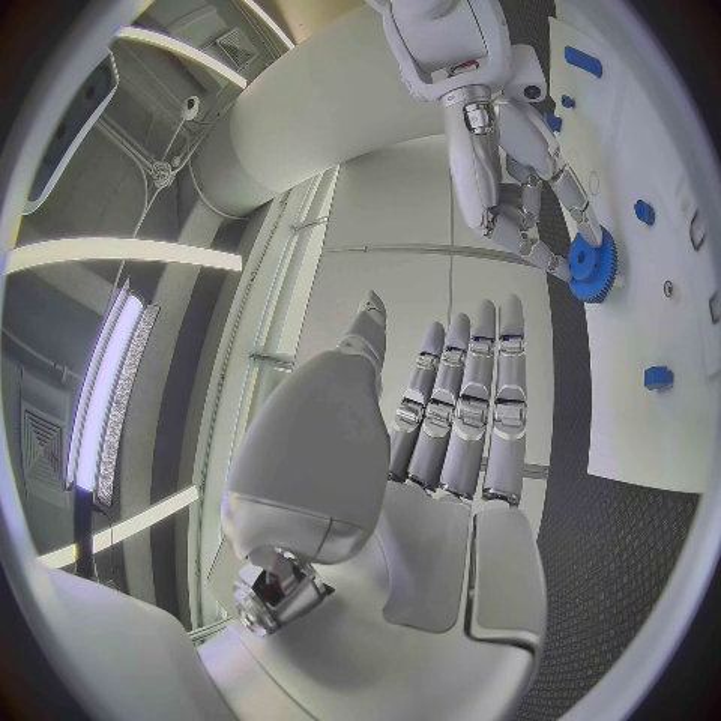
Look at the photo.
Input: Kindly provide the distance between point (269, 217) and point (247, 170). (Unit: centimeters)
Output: 46.8 centimeters
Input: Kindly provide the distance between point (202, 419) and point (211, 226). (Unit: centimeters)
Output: 146.0 centimeters
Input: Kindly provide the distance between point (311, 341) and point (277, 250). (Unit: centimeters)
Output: 115.1 centimeters
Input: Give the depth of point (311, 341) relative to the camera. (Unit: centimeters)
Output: 124.7 centimeters
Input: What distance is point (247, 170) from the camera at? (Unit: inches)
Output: 47.4 inches
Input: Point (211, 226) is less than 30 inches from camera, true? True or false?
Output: false
